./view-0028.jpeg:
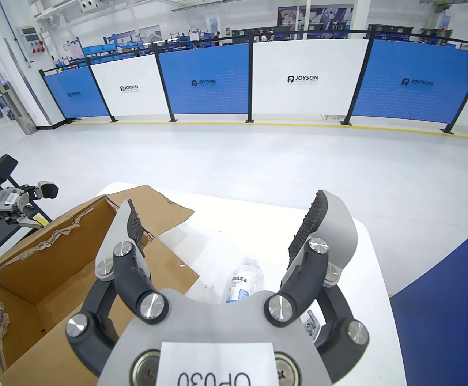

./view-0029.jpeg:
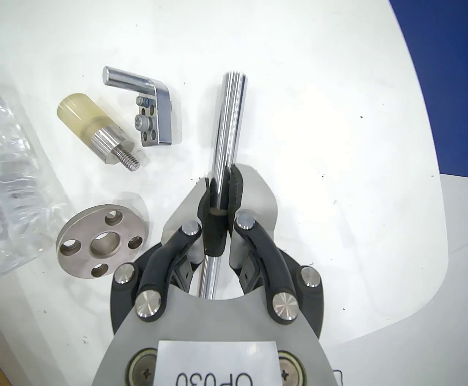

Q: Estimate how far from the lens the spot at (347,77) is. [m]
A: 0.12 m
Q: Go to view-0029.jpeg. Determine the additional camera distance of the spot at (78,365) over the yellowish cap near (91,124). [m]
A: 0.08 m
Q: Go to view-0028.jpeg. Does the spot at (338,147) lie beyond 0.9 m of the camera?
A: Yes
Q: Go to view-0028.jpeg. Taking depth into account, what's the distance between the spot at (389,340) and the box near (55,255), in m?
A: 0.79 m
